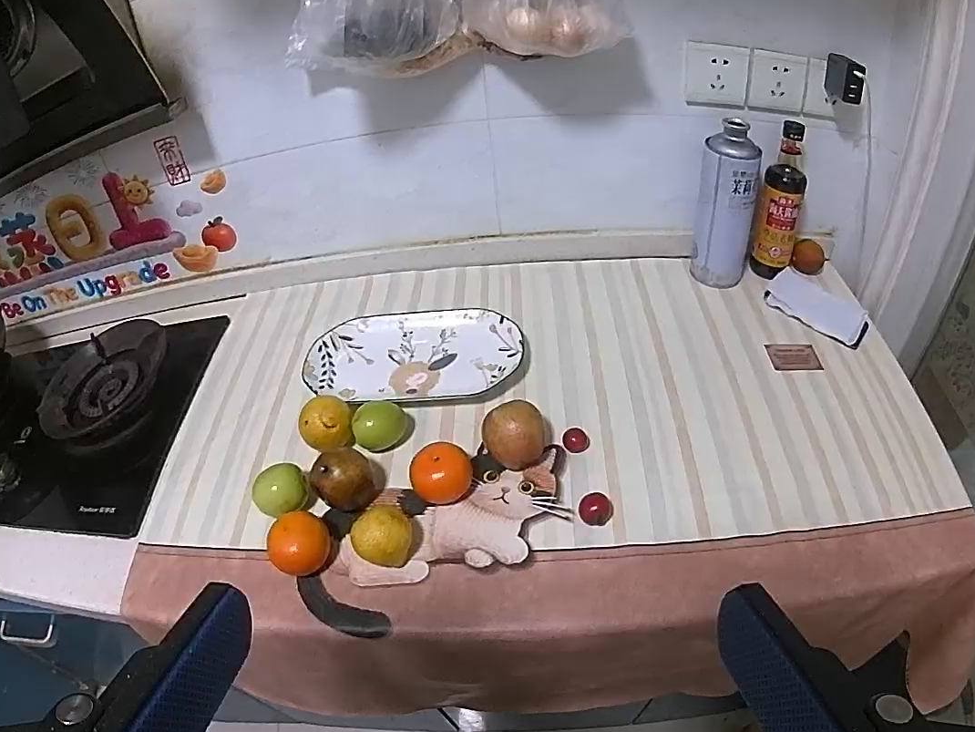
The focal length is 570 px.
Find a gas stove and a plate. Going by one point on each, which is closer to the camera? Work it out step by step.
Gas stove: at (69, 438), depth ≈ 64.4 cm
Plate: at (449, 352), depth ≈ 71.3 cm
Depths: 64.4 < 71.3
Closer: gas stove
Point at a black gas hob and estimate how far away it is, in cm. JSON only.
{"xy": [39, 483], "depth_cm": 64.4}
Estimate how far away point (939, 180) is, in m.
0.524
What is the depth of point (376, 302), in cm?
81.2
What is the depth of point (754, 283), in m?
0.764
